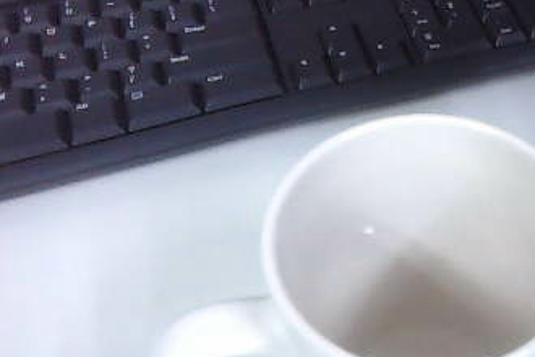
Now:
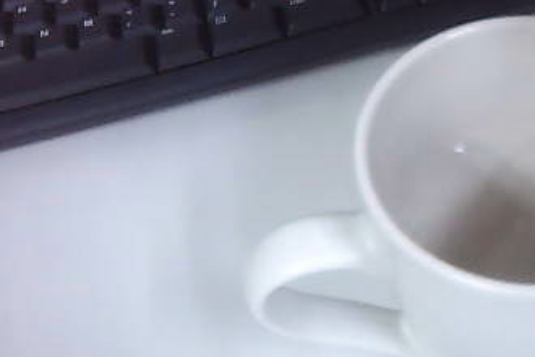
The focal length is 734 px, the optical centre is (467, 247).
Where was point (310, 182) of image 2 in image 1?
[225, 255]
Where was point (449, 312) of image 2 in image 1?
out of view
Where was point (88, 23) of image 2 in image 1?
[0, 97]
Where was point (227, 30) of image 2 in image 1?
[144, 105]
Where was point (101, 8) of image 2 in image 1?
[14, 82]
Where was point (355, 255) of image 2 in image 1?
[263, 340]
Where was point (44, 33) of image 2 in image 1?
out of view
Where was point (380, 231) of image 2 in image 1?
[284, 321]
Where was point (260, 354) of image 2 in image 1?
out of view
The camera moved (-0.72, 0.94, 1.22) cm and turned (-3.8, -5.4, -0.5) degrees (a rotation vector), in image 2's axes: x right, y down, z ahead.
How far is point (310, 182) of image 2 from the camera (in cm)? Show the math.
In image 1: (225, 255)
Lens distortion: small
Without the rotation = (225, 255) rotated by (3.8, 5.4, 0.5) degrees = (299, 205)
Shift in y = 205 - 182 = 23 px
Pixels from centre = 205 - 247 = -42 px
Depth = (focal length * move down - pixels from centre * move ahead) / shift = (734 * 0.94 - (-42) * 1.22) / 23 = (689.96 - (-51.24)) / 23 = 741.2 / 23 = 32.2 cm
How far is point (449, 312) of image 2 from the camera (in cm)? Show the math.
In image 1: out of view, so can't triangulate
Depth by eye ~ 17.8 cm
